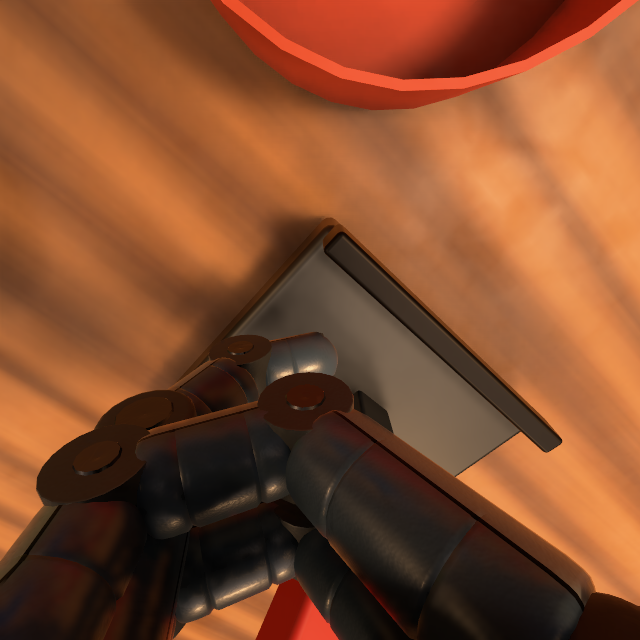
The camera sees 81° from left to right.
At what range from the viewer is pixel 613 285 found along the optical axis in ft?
0.577

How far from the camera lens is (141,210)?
158 mm

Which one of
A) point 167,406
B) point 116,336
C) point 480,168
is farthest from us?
point 116,336

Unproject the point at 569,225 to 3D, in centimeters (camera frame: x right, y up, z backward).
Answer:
(11.0, 4.2, -16.4)

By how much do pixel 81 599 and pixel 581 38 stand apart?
0.470 ft

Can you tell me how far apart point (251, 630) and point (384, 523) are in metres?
0.334

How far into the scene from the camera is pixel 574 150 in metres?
0.151

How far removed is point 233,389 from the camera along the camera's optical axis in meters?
0.095

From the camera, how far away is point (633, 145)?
151 mm

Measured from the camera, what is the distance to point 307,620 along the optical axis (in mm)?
110

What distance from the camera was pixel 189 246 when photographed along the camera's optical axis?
0.540ft

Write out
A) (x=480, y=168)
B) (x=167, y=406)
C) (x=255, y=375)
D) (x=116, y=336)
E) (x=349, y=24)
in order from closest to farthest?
(x=167, y=406) < (x=255, y=375) < (x=349, y=24) < (x=480, y=168) < (x=116, y=336)

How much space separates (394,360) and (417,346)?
12mm

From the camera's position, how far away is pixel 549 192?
0.158 m

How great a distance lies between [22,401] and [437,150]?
0.784 feet

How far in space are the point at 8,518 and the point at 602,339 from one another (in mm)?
362

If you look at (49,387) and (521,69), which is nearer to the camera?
(521,69)

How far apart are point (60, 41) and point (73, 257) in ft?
0.265

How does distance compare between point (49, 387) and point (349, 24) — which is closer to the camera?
point (349, 24)

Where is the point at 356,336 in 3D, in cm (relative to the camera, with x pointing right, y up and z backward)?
(1.6, -0.7, -15.8)

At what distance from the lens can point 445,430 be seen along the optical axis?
0.180 meters

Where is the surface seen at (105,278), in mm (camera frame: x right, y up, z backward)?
(-98, 19, -170)

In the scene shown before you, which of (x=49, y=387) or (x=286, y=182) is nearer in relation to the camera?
(x=286, y=182)
